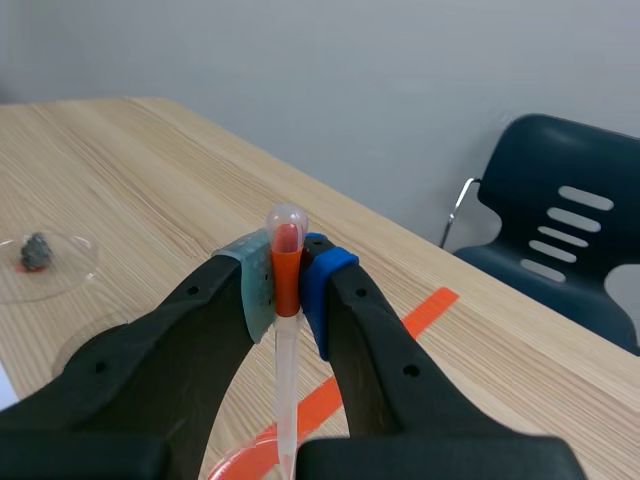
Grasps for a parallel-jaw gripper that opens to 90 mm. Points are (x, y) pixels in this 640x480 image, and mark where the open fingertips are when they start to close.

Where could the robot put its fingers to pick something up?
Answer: [[16, 246], [68, 267]]

